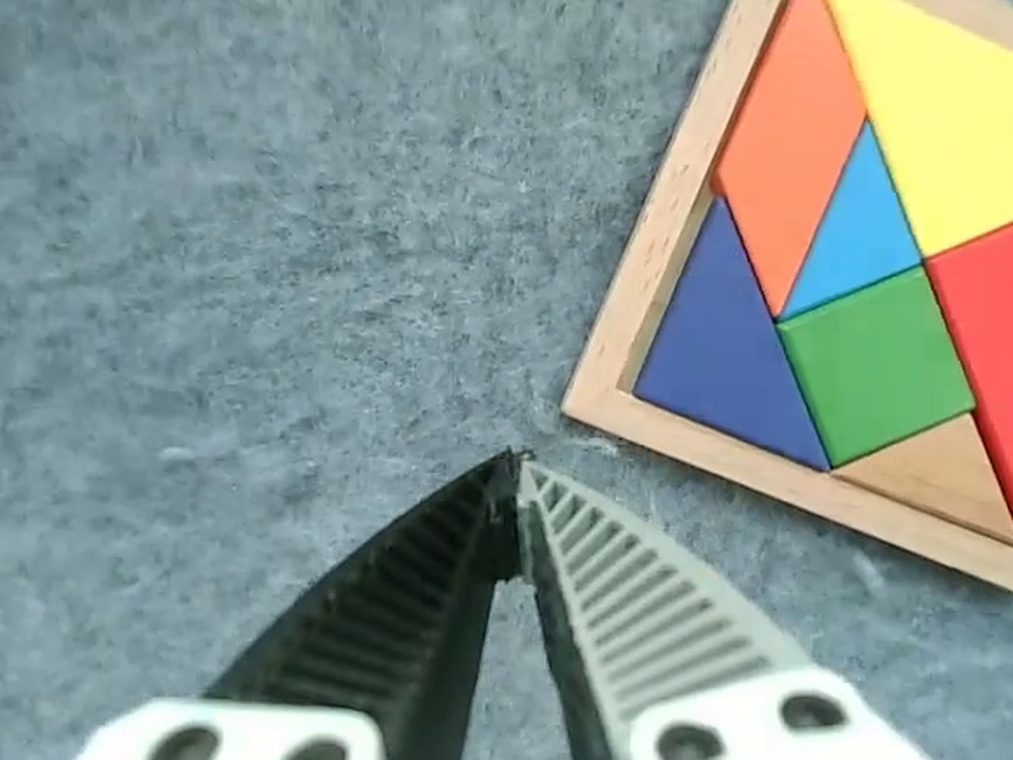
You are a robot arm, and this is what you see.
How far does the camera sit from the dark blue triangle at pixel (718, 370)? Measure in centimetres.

Seen from the camera, the dark blue triangle at pixel (718, 370) lies at a depth of 17.7 centimetres.

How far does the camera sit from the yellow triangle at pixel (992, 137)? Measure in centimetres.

Seen from the camera, the yellow triangle at pixel (992, 137) lies at a depth of 17.4 centimetres.

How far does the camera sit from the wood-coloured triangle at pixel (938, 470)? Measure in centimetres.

Seen from the camera, the wood-coloured triangle at pixel (938, 470) lies at a depth of 17.9 centimetres.

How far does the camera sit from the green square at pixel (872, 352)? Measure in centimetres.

Seen from the camera, the green square at pixel (872, 352) lies at a depth of 17.6 centimetres.

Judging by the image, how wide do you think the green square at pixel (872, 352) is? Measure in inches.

The width across the green square at pixel (872, 352) works out to 1.3 inches.

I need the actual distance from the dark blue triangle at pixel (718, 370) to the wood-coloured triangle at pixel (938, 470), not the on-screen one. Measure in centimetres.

Taking depth into account, the dark blue triangle at pixel (718, 370) and the wood-coloured triangle at pixel (938, 470) are 5.5 centimetres apart.

